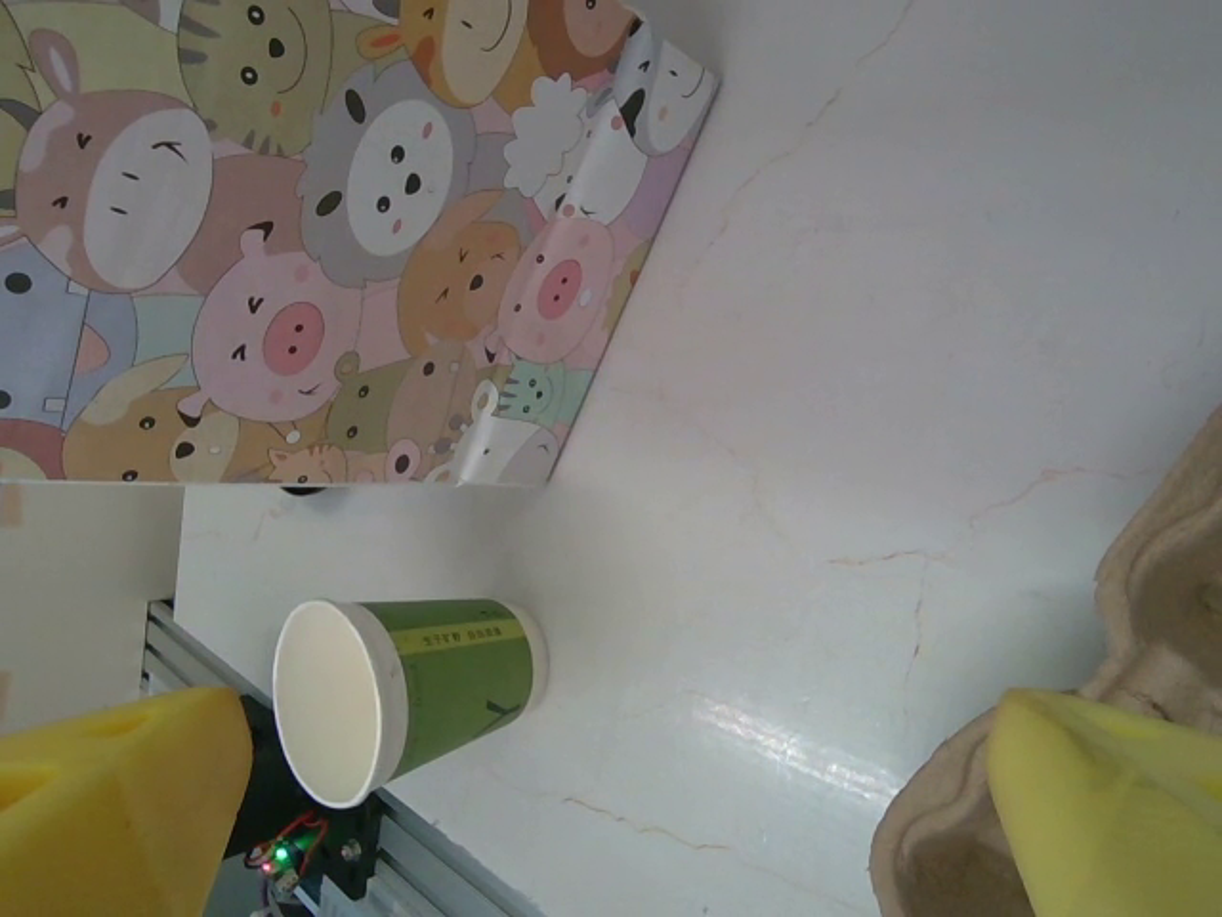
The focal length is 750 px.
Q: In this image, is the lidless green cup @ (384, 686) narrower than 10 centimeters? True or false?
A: true
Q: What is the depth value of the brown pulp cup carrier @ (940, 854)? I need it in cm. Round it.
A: It's 23 centimeters away.
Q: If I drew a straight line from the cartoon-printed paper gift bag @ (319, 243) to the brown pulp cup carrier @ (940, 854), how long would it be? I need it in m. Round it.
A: Straight line: 0.28 meters.
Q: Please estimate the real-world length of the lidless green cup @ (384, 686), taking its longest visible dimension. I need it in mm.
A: About 123 millimeters, I think.
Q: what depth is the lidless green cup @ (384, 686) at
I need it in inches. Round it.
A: 12 inches.
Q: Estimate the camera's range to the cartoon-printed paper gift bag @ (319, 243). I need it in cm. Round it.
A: It's roughly 24 centimeters from the lens.
